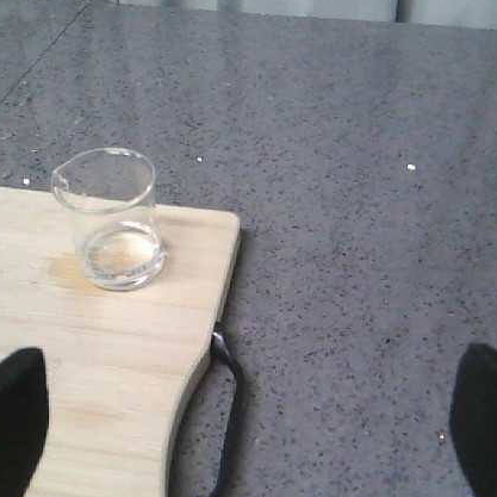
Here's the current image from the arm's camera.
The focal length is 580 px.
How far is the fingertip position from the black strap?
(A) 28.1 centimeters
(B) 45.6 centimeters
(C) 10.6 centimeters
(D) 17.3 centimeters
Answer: (D)
